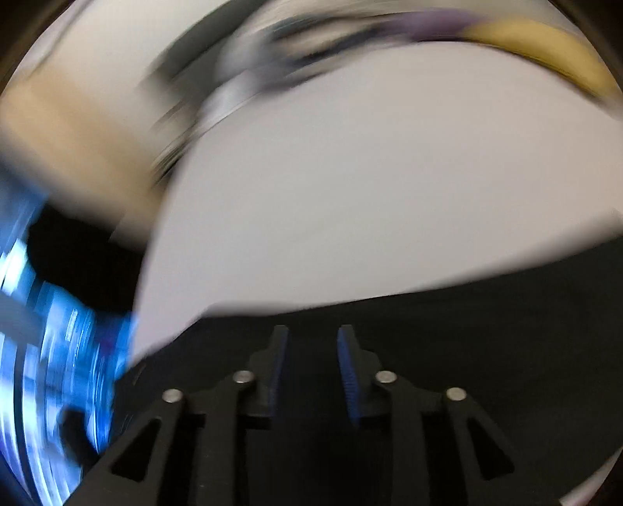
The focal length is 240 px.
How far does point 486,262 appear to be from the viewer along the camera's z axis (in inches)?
5.18

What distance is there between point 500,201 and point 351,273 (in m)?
0.139

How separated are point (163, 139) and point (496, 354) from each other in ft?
6.884

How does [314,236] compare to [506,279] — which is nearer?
[506,279]

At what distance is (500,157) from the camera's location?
0.153 m

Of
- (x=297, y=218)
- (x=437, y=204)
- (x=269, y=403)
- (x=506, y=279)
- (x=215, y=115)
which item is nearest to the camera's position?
(x=269, y=403)

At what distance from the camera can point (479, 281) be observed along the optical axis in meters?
0.131

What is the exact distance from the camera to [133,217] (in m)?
1.291

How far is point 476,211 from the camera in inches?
5.90

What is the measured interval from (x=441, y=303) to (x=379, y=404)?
98mm

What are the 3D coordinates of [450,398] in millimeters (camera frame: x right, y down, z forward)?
(45, 43, 60)

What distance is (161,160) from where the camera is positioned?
1.462 metres

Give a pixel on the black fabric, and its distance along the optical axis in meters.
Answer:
(467,350), 0.115 meters

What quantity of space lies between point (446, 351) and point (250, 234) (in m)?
0.251

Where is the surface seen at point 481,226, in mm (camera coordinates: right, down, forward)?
(123, -30, 143)

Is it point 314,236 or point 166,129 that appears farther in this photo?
point 166,129

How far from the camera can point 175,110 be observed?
122.2cm

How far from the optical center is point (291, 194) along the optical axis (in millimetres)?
285
